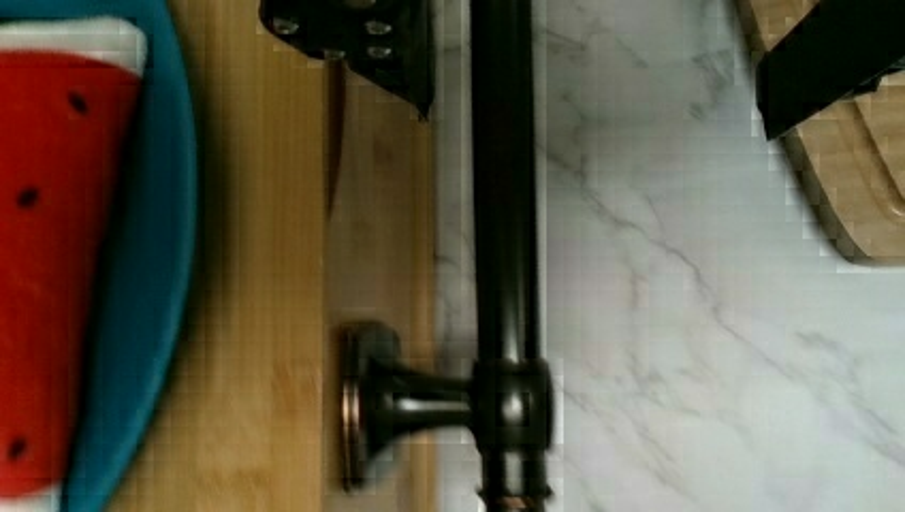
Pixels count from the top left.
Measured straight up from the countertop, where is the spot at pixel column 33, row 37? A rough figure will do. 174 millimetres
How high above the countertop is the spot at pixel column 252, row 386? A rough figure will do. 134 millimetres
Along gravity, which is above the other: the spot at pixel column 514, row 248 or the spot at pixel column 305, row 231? the spot at pixel column 305, row 231
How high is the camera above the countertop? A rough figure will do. 301 millimetres
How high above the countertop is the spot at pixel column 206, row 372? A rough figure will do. 134 millimetres
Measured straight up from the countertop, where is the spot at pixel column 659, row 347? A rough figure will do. 0 millimetres
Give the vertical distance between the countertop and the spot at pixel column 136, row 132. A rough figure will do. 148 millimetres
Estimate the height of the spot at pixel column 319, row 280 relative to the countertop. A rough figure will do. 133 millimetres
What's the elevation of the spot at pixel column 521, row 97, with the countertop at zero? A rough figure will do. 91 millimetres
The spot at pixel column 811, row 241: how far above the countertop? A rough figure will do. 0 millimetres
